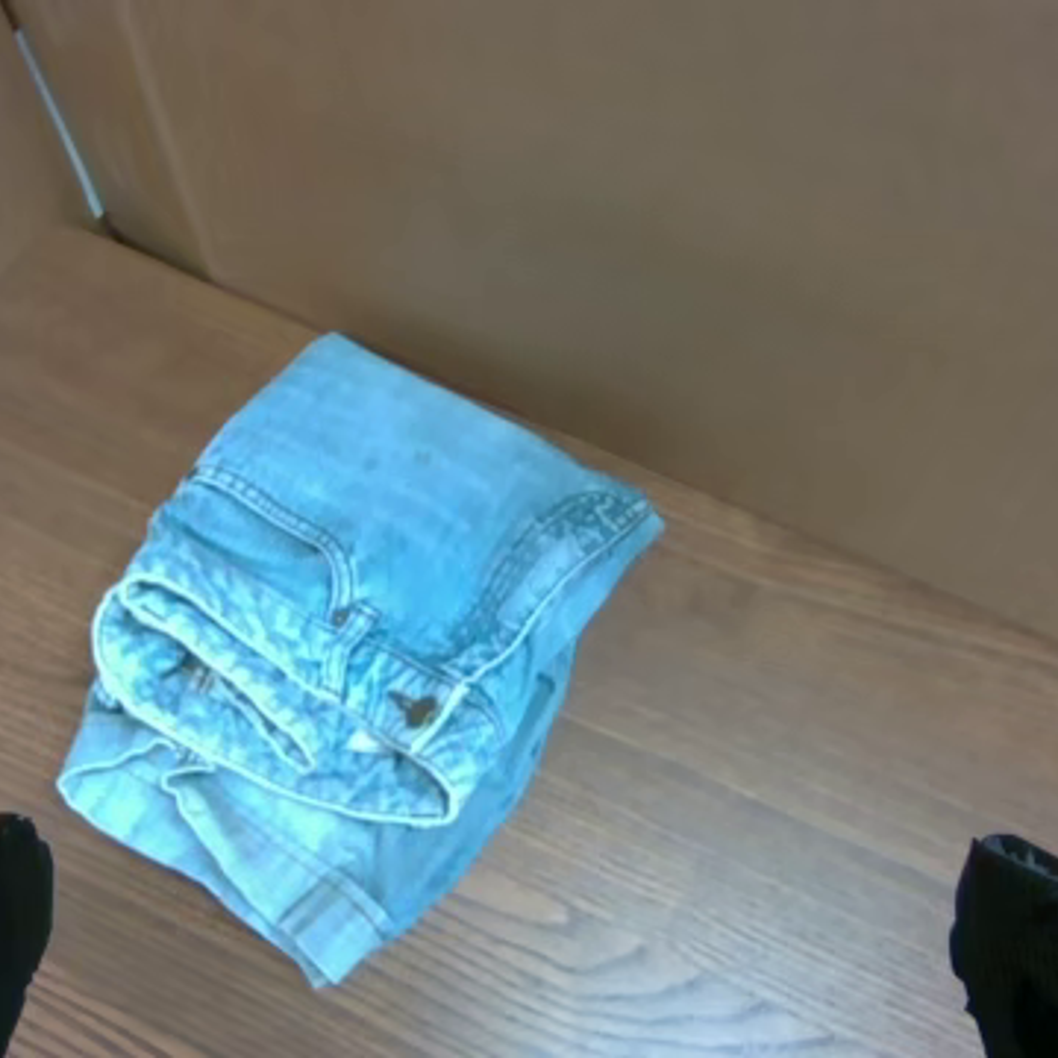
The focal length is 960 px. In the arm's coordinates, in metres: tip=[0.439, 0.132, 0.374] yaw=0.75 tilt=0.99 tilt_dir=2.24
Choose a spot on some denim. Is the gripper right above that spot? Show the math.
Denim: pixel (383, 556)
Going straight down, the gripper lands at: (394, 1033)
Offset right in the picture ≈ -0.022 m
Offset up in the picture ≈ 0.211 m
Picture right, in the arm's axes = (cos(yaw), sin(yaw)) = (cos(0.75), sin(0.75)) = (0.732, 0.682)
Picture up, in the arm's axes = (-sin(yaw), cos(yaw)) = (-0.682, 0.732)
Move = offset right × picture right + offset up × picture up = -0.022 × (0.732, 0.682) + 0.211 × (-0.682, 0.732) = (-0.160, 0.139) m
Goal = tip + move = (0.439, 0.132) + (-0.160, 0.139) = (0.279, 0.271) m
Length of the move = √((-0.160)² + 0.139²) = 0.212 m
Lined up (within 0.02 m)? 0.212 ≥ 0.02, so no
